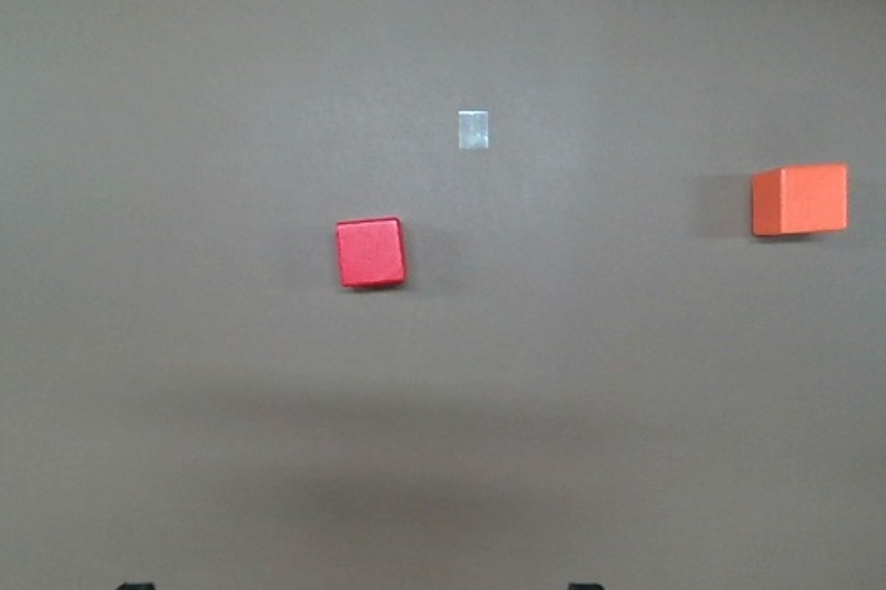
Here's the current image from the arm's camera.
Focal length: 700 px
In which direction, rightward or leftward from the camera, would a sideways sweep of the red block near x=372, y=250 bring it into contact with the orange block near x=799, y=199? Return JSON. -> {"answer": "rightward"}
Tracing a straight line with your finger from the orange block near x=799, y=199 toward the red block near x=372, y=250, do you move right or left? Return JSON. -> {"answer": "left"}
